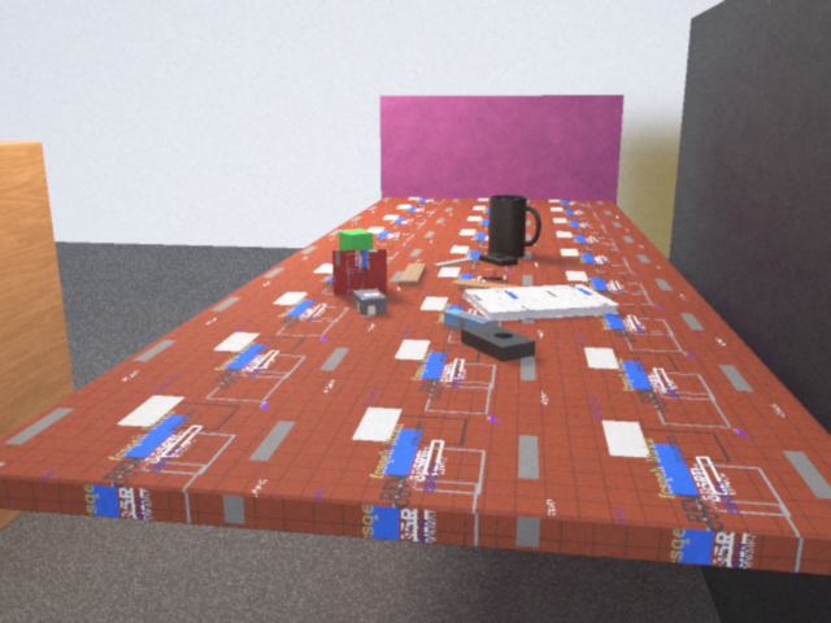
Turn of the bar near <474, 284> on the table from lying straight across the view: 32 deg
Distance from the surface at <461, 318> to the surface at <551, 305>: 14.8 cm
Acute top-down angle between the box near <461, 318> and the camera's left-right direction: 49 deg
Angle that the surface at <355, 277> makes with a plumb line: 0 deg
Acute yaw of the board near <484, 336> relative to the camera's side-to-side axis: 60 deg
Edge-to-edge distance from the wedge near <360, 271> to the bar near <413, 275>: 2.3 cm
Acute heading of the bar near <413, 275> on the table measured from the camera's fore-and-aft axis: 6 deg
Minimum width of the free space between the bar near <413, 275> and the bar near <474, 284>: 5.2 cm
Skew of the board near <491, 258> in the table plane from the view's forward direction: 31 deg
